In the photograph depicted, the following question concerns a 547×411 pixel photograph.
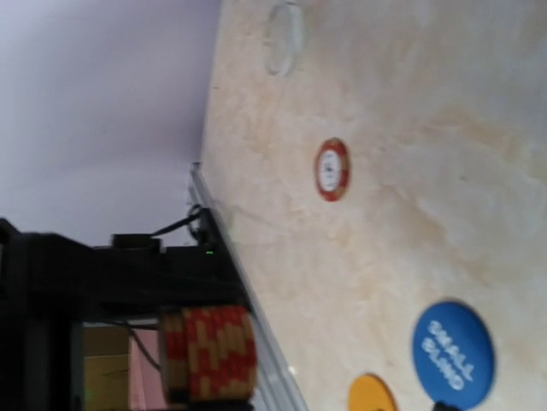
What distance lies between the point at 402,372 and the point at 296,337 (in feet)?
0.425

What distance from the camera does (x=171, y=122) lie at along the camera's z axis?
2.043ft

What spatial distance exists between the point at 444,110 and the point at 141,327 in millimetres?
612

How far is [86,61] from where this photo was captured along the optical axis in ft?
1.750

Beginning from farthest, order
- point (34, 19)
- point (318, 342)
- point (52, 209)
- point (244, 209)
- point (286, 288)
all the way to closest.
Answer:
1. point (52, 209)
2. point (34, 19)
3. point (244, 209)
4. point (286, 288)
5. point (318, 342)

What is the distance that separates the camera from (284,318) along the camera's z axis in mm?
350

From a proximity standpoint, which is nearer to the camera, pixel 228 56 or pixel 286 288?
pixel 286 288

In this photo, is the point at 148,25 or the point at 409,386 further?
the point at 148,25

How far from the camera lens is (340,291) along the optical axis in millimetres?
268

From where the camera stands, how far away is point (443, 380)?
0.585 ft

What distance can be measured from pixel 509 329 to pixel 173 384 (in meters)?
0.126

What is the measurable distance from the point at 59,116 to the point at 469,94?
55.0 cm

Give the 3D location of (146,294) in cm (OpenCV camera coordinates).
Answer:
(-4.4, 3.2, 15.2)

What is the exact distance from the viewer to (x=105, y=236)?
0.710 m

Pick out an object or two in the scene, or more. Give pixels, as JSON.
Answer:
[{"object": "clear ring", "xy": [284, 38]}]

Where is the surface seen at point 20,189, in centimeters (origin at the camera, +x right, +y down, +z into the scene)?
(-37.9, -2.4, 60.9)

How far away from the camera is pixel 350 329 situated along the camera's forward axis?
10.05 inches

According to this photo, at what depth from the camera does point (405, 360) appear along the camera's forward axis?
20.7 cm
